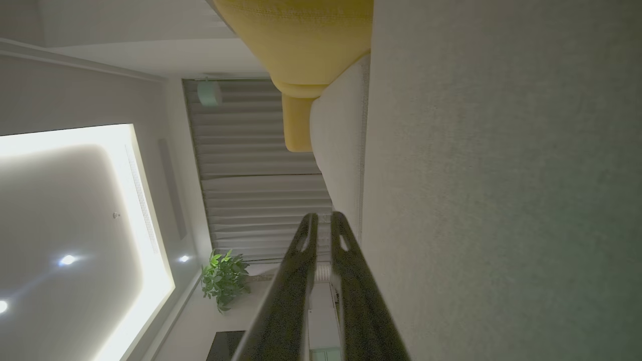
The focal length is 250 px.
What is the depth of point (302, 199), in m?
4.077
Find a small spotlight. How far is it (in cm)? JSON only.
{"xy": [67, 259], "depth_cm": 191.2}
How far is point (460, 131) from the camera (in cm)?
16.3
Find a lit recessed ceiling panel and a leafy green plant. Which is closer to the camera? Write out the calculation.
Lit recessed ceiling panel: pixel (75, 225), depth ≈ 199.6 cm
Leafy green plant: pixel (222, 278), depth ≈ 343.2 cm
Depths: 199.6 < 343.2
Closer: lit recessed ceiling panel
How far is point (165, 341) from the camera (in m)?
2.802
